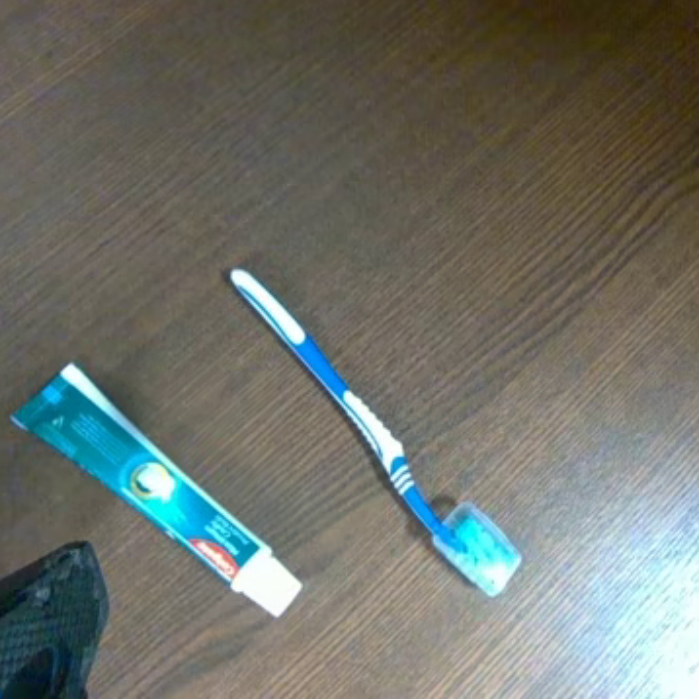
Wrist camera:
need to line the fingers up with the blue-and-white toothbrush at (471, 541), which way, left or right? Right.
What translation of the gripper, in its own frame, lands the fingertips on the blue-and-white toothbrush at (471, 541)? Right: 27 mm, down: 119 mm and forward: 142 mm.
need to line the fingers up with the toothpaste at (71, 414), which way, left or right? Left.
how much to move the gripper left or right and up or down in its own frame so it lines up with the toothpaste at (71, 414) Left: 149 mm and down: 72 mm.
